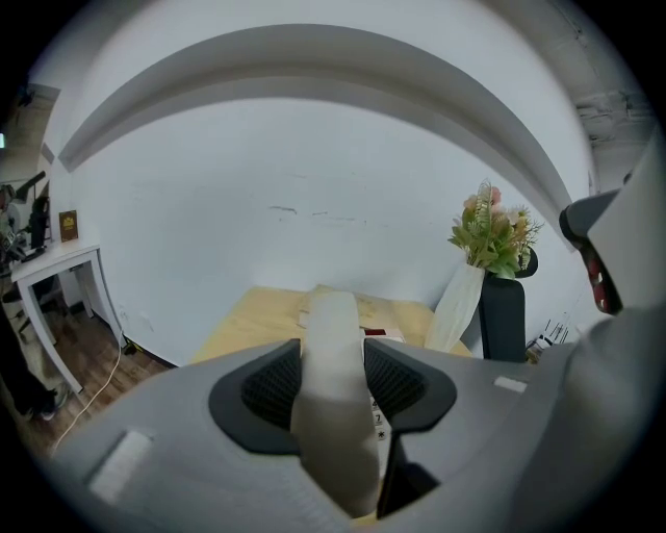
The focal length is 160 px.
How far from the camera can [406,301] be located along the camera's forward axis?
21.47 inches

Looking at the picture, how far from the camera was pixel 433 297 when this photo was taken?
557 millimetres

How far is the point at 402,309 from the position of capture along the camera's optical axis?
1.586 ft

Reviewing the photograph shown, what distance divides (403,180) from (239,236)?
54.4 centimetres

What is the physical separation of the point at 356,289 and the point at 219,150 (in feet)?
2.132

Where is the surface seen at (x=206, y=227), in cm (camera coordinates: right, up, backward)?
(-42.4, 12.5, -43.4)

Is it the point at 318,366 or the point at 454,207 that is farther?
the point at 454,207

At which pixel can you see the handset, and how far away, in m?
(335,396), 0.095 m

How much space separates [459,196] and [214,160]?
33.14 inches

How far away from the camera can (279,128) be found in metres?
0.369

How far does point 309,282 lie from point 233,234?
0.958 feet

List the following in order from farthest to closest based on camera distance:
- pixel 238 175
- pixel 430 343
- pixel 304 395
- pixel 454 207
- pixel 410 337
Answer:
pixel 454 207 → pixel 238 175 → pixel 410 337 → pixel 430 343 → pixel 304 395

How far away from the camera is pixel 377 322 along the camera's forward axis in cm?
33.5

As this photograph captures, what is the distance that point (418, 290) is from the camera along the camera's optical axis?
0.543 meters

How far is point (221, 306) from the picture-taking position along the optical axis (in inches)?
20.25

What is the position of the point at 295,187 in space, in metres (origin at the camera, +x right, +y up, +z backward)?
(-0.112, 0.224, -0.424)

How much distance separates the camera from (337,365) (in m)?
0.108

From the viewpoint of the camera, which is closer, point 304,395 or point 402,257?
point 304,395
